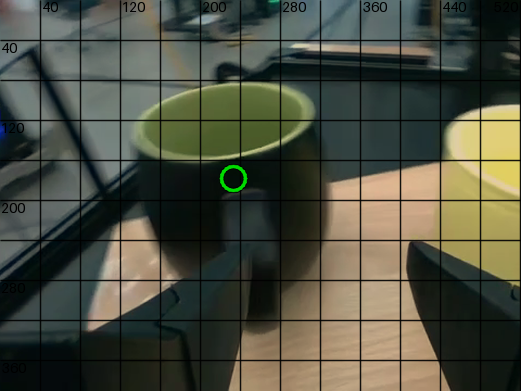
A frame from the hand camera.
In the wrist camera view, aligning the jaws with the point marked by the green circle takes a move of 37mm left and 14mm up.
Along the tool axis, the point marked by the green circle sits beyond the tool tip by 41mm.
